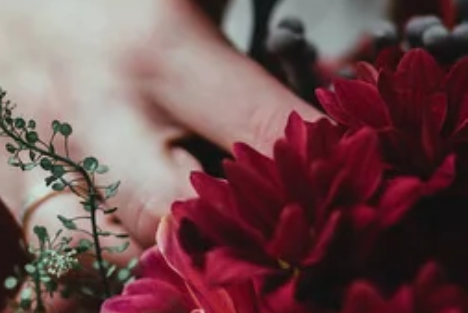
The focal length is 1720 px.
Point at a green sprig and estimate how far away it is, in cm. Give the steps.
Location: (60, 180)
Edges: (0, 87), (108, 297)
Apparent span = √((108 - 0)² + (297 - 87)²) = 236 px
Actual span ≈ 6.4 cm
Distance from the camera = focal length · actual span / apparent span = 1720 · 6.4 / 236 = 46.6 cm
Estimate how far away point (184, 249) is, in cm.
43.4
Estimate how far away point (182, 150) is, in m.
0.520
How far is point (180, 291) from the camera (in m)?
0.438
